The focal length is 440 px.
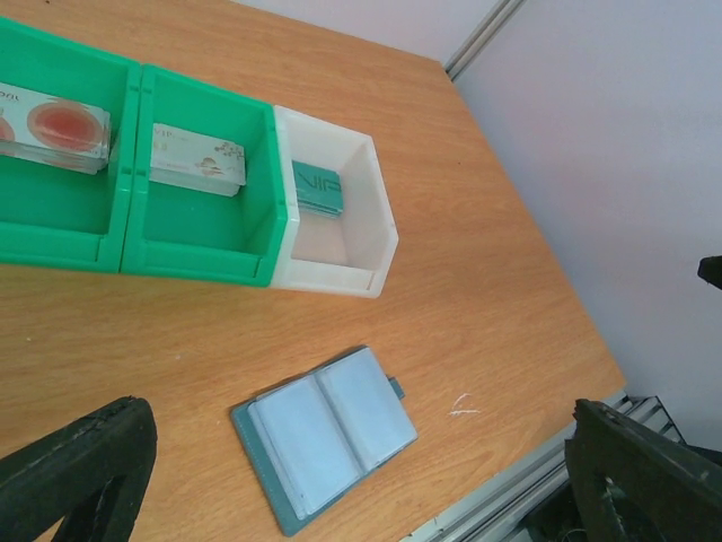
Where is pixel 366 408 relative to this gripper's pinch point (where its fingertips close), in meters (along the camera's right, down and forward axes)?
(0.007, 0.094, 0.305)

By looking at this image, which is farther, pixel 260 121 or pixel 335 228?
pixel 335 228

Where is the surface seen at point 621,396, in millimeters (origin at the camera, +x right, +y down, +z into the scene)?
(411, 201, 682)

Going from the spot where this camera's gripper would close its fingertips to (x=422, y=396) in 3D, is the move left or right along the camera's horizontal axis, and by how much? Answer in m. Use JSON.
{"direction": "right", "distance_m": 0.067}

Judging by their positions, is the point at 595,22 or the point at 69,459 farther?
the point at 595,22

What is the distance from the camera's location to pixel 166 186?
41.6 cm

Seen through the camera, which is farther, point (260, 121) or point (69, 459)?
point (260, 121)

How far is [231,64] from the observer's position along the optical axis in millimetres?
560

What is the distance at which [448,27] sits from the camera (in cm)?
84.4

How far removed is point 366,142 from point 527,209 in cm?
42.4

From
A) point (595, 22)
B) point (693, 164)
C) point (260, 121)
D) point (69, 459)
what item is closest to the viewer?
point (69, 459)

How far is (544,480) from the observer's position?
1.631 feet

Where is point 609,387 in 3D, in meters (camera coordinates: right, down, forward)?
(0.377, 0.179, 0.654)

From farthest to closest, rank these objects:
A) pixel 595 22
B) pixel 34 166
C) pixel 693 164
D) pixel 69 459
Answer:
1. pixel 595 22
2. pixel 693 164
3. pixel 34 166
4. pixel 69 459

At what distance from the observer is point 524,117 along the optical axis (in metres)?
0.824

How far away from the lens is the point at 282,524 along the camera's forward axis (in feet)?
1.073

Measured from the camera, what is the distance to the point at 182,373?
346 mm

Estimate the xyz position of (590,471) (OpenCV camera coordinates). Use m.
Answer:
(0.045, 0.039, 0.084)

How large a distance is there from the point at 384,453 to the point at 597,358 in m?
0.451

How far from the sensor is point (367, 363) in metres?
0.423

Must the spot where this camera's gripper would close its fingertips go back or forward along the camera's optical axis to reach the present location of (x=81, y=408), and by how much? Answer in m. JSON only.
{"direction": "forward", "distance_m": 0.205}

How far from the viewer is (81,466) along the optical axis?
0.232ft

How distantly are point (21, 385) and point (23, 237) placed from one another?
0.322 feet

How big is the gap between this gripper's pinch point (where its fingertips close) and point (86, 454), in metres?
0.051

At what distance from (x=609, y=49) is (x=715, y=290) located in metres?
0.405

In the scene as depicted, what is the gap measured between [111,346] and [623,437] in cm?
34.4

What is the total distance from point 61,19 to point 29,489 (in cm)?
55.2
